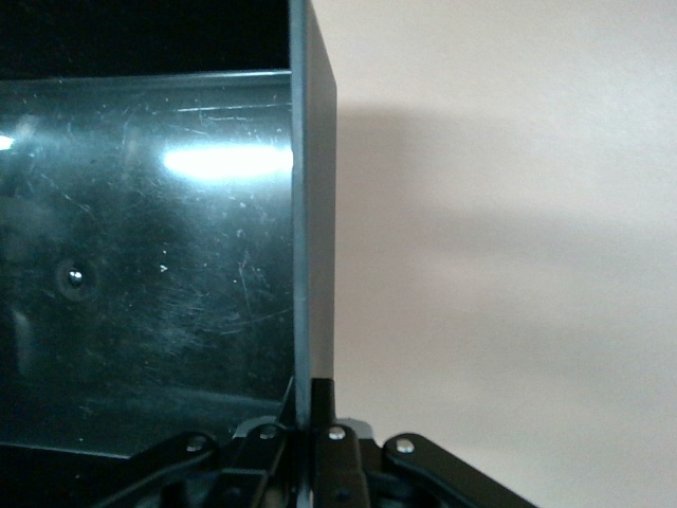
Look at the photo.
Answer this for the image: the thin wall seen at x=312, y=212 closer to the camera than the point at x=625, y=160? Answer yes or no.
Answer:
Yes
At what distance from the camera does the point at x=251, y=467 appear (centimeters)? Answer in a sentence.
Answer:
Relative to the camera, the point at x=251, y=467 sits at a depth of 10 cm.
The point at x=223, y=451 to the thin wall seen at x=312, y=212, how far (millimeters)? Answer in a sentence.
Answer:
The real-world distance between the point at x=223, y=451 and the thin wall seen at x=312, y=212 is approximately 75 mm.
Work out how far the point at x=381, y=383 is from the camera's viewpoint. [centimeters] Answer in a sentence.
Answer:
Measured from the camera, the point at x=381, y=383 is 34 cm away.
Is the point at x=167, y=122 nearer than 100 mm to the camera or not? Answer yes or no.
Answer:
No
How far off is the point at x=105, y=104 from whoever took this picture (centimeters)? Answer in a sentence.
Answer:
The camera sees the point at x=105, y=104 at a depth of 22 cm.
